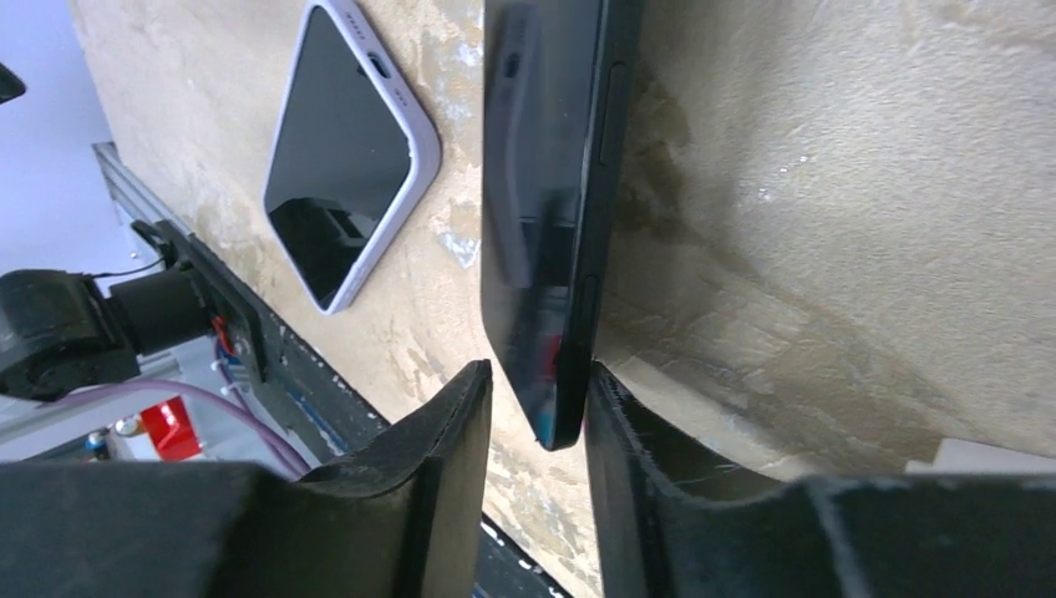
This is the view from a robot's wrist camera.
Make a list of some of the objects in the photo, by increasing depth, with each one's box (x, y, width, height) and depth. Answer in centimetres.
white object: [905, 439, 151, 36], 10.4 cm
white object: [263, 0, 178, 315], 17.8 cm
white smartphone: [263, 0, 178, 315], 20.4 cm
red plastic object: [141, 396, 61, 65], 114.7 cm

